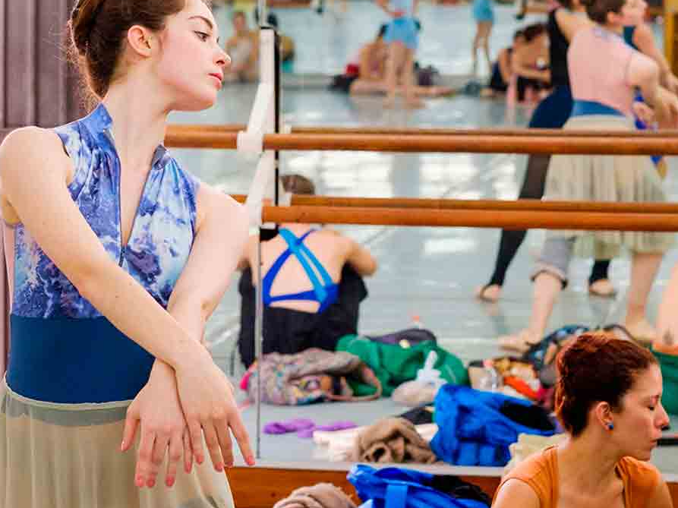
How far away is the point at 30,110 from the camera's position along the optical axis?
7251 millimetres

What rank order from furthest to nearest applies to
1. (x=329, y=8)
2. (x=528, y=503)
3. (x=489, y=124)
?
(x=329, y=8) → (x=489, y=124) → (x=528, y=503)

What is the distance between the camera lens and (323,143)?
6.57m

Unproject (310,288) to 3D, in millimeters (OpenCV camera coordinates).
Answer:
(-107, 127, 9284)

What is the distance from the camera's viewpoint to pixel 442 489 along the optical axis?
6.56 metres

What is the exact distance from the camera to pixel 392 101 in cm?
2427

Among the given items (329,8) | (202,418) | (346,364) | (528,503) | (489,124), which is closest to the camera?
(202,418)

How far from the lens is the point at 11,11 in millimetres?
7211

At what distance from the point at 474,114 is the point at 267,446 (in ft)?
51.8

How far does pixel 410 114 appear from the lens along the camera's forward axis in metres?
23.2

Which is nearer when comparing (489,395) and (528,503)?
(528,503)

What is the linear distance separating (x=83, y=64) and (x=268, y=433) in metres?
4.73

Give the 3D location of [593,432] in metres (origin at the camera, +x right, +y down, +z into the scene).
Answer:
(0.44, 0.31, 4.28)

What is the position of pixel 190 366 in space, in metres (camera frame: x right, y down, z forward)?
(-0.17, 0.13, 2.88)

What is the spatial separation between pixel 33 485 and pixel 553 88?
962cm

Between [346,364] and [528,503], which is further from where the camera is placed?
[346,364]

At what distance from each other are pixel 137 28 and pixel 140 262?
31 centimetres

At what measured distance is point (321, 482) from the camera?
22.8 ft

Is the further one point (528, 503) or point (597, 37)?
point (597, 37)

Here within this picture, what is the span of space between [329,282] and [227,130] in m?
2.38

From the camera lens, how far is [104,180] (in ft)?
10.1

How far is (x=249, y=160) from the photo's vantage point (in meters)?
19.9

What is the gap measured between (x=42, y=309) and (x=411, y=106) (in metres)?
21.1
